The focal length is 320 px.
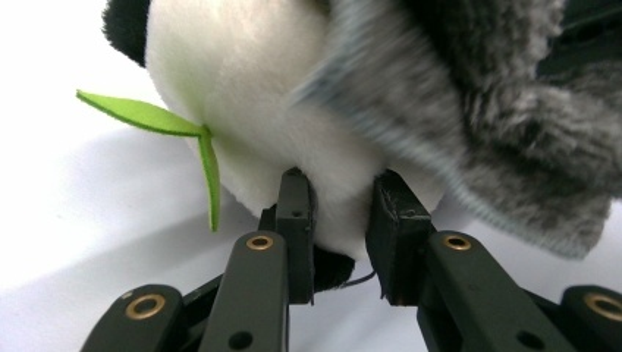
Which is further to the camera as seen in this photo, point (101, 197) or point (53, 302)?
point (101, 197)

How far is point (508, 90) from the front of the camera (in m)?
0.083

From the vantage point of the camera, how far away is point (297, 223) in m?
0.074

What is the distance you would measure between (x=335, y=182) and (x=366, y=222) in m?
0.016

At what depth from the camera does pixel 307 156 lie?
0.088 meters

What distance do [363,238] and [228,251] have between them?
0.073 meters

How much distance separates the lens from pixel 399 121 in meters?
0.085

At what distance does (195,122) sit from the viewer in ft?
0.323

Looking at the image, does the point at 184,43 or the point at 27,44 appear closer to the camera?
the point at 184,43

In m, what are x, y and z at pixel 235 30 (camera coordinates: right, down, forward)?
(-0.018, -0.035, 0.076)

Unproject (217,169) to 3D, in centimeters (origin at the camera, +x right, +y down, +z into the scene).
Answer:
(-3.3, -0.2, 11.1)

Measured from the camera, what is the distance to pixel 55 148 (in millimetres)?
143

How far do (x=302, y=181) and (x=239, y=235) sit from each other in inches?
2.87

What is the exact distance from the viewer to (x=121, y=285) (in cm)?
12.3

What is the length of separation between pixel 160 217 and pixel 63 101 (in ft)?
0.266

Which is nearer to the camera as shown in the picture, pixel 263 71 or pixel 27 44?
pixel 263 71

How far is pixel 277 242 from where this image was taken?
0.069 m

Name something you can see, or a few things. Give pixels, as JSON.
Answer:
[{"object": "green felt leaf", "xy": [157, 122]}]
